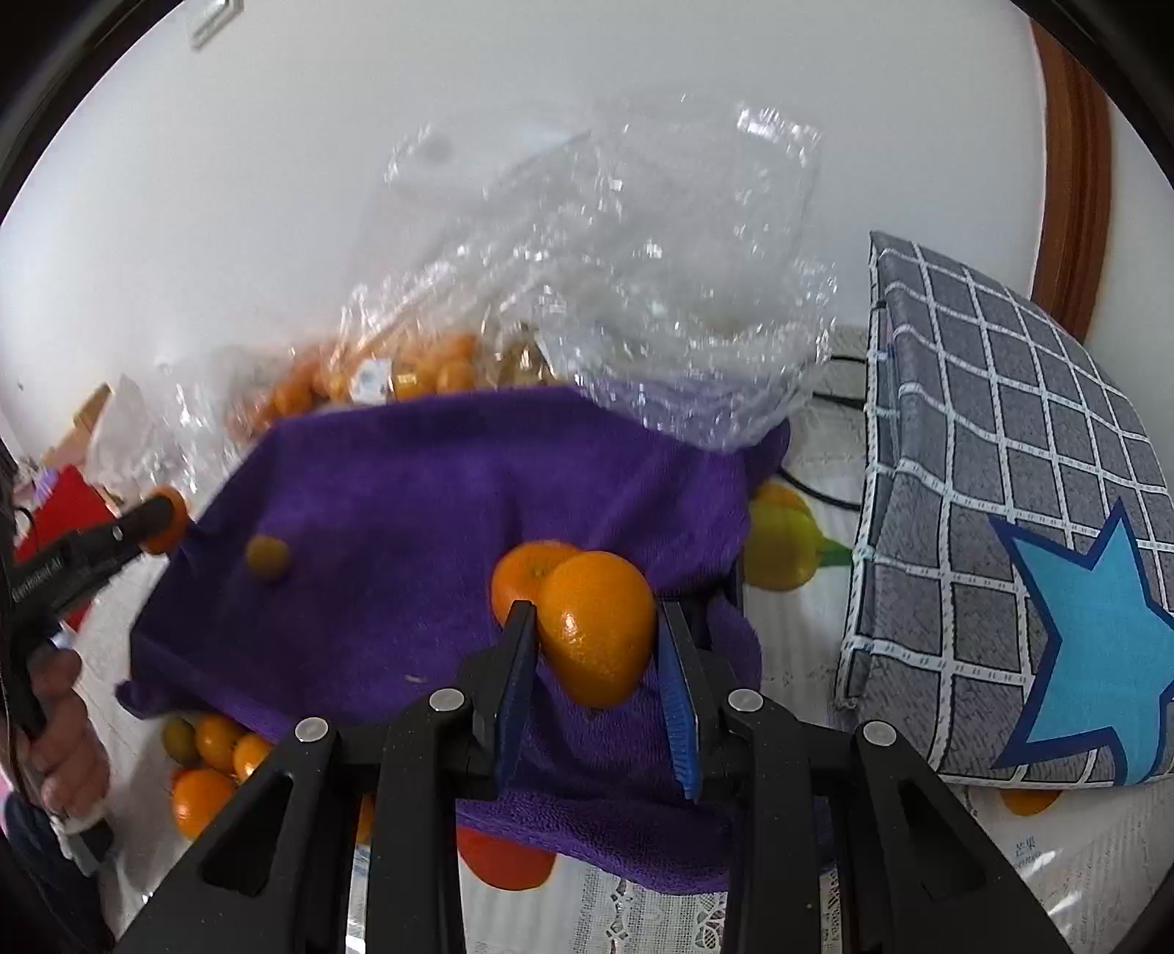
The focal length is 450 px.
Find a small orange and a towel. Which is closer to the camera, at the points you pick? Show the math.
Small orange: at (519, 574), depth ~ 16.0 cm
Towel: at (397, 508), depth ~ 24.4 cm
Compare the depths: 16.0 < 24.4
Answer: small orange
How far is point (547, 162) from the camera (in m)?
0.28
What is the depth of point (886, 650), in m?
0.12
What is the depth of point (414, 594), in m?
0.20
